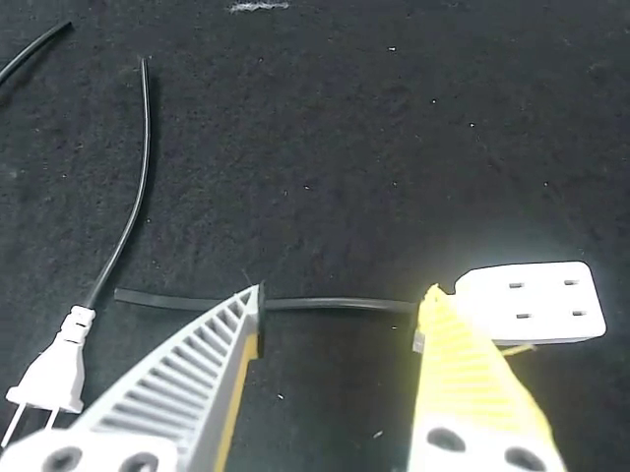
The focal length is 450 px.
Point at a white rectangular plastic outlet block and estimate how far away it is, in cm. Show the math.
Position in the image: (532, 316)
Opposite edges: (526, 263), (532, 344)
Size in pixels = sqrt((532 - 526)^2 + (344 - 263)^2) = 81 px
True size: about 3.1 cm
Distance = focal length * true size / size in pixels = 450 * 3.1 / 81 = 17.2 cm
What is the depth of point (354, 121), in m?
0.228
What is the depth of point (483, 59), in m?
0.248
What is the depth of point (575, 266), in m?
0.174
